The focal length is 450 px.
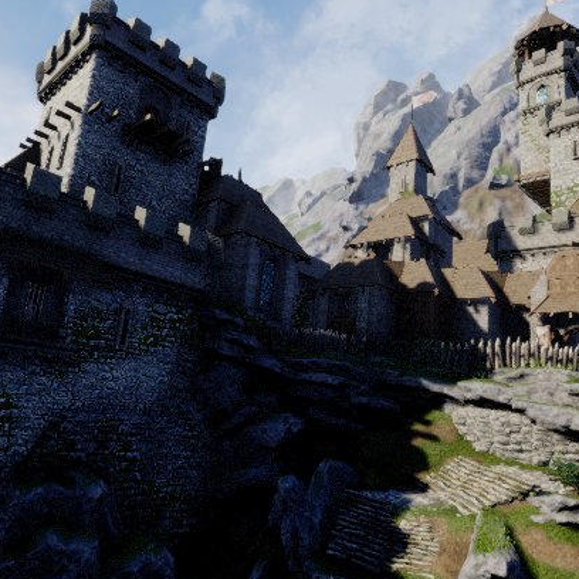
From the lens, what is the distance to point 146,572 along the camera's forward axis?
61.9 feet

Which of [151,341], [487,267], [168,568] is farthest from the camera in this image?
[487,267]

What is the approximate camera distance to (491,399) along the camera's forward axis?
27486mm

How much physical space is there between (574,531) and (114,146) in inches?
1225

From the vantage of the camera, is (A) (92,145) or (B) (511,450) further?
(A) (92,145)

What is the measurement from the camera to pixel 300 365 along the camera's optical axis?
29.1 metres

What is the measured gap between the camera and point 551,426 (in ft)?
83.4

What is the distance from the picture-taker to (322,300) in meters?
39.7

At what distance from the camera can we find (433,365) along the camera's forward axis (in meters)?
34.7

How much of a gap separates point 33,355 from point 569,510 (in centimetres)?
2296

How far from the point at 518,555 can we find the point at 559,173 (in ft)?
160

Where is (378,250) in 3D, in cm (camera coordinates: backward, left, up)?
(-4858, -884, 410)

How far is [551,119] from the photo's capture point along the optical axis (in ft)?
187

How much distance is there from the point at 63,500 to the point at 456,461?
20.2 m

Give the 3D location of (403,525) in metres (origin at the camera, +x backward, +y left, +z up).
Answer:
(-21.27, -4.93, -10.54)

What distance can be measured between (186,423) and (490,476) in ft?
51.7

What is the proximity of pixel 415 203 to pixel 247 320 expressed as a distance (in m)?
26.3

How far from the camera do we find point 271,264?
32.3 meters

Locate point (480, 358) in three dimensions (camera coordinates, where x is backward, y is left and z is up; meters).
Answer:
(-31.20, -12.05, -4.41)

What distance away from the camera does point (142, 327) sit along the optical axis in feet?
78.9

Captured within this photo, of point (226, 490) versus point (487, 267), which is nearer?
point (226, 490)

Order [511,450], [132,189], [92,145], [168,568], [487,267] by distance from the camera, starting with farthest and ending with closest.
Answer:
[487,267]
[132,189]
[92,145]
[511,450]
[168,568]
